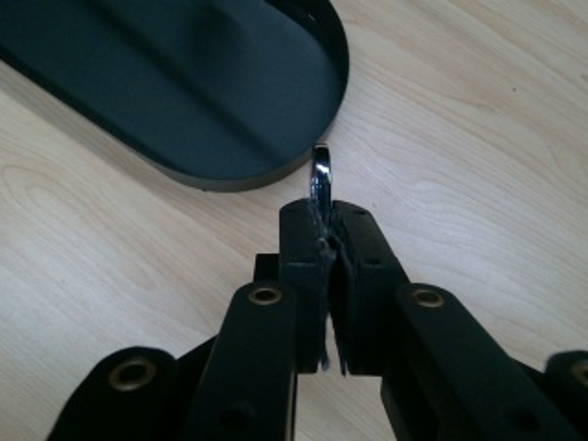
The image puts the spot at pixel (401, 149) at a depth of 26.9 cm.
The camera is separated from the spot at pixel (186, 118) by 26.2 cm.
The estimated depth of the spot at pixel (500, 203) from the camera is 26.6 cm.
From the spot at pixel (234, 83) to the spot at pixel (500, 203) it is 19.5 cm.
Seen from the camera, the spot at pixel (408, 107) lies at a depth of 27.5 cm.
